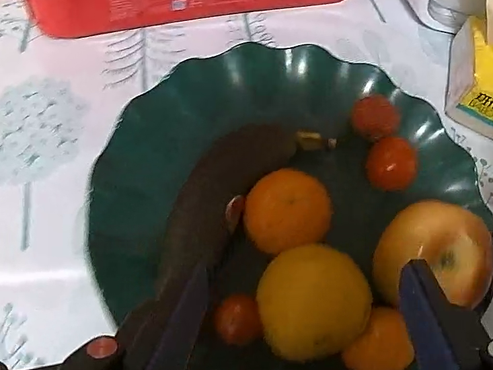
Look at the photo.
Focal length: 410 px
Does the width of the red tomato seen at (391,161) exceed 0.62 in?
yes
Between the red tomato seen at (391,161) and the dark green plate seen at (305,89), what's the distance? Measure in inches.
approximately 3.2 in
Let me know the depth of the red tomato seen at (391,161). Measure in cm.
approximately 25.2 cm
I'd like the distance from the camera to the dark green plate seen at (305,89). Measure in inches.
approximately 11.3 in
